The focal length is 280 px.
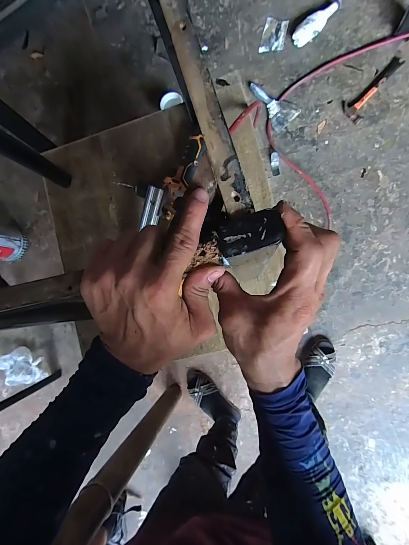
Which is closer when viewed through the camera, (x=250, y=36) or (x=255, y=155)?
(x=255, y=155)

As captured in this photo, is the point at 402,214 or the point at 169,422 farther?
the point at 169,422

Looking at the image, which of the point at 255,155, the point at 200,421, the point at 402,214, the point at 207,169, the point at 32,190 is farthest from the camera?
the point at 32,190

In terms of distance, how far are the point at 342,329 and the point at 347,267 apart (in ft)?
0.785

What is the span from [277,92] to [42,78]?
1.098 metres

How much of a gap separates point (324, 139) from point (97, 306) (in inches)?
46.27

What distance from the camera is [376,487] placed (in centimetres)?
105.8

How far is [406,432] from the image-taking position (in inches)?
40.74

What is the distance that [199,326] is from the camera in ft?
0.738

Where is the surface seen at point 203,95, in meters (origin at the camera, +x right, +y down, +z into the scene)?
(-0.001, -0.150, 0.233)

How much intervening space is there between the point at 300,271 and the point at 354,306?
0.996m

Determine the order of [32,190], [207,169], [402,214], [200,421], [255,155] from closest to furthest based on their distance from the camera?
[207,169] < [255,155] < [402,214] < [200,421] < [32,190]

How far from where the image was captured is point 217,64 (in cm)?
117.8

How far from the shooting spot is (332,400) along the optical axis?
106.0 centimetres

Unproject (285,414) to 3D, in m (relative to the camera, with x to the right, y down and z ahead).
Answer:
(0.075, 0.130, 0.253)

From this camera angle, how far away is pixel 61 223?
71.1cm

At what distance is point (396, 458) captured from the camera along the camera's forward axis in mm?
1046

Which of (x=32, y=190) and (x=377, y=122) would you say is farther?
(x=32, y=190)

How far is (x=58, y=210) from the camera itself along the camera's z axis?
2.336 ft

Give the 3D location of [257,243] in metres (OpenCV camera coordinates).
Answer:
(0.042, -0.022, 0.218)

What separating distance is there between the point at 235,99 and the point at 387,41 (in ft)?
2.934

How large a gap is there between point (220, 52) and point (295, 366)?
1.376 meters

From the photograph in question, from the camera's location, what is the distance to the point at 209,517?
488 mm
